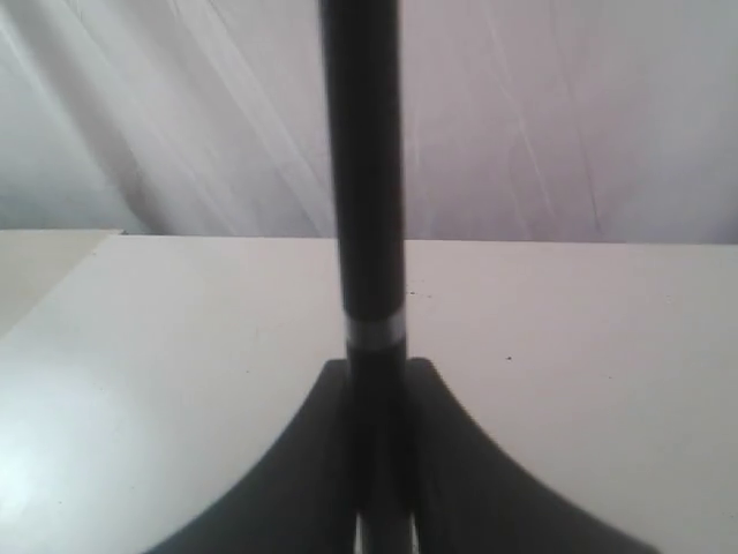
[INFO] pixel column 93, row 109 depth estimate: 91.5 centimetres.
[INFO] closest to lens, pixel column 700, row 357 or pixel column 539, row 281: Pixel column 700, row 357.
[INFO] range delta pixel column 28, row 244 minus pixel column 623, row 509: 81.8 centimetres.
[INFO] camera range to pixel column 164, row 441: 55.7 centimetres.
